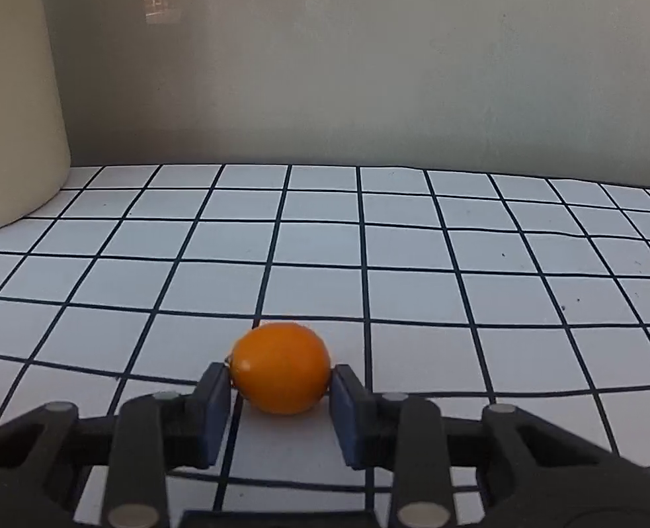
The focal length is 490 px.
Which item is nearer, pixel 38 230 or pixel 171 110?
pixel 38 230

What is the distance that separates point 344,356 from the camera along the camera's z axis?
7.65 inches

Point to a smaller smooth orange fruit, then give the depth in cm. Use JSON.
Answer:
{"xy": [281, 368], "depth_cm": 13.4}

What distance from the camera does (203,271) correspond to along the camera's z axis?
0.780ft

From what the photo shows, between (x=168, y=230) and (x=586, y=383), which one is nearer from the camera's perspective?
(x=586, y=383)

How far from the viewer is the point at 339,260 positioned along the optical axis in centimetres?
24.8

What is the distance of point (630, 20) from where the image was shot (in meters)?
0.29

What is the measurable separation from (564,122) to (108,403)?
358 millimetres

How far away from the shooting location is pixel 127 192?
306mm

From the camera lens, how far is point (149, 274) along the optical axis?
0.23 m

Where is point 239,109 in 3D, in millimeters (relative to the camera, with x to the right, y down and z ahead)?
(-62, -114, 350)

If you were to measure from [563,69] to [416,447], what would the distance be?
0.34m

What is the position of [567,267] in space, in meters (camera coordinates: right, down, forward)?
(0.132, 0.002, 0.246)

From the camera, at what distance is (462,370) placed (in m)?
0.19

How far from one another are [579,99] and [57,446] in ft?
1.28

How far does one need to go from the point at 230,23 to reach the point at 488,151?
21.3cm

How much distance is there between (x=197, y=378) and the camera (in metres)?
0.18
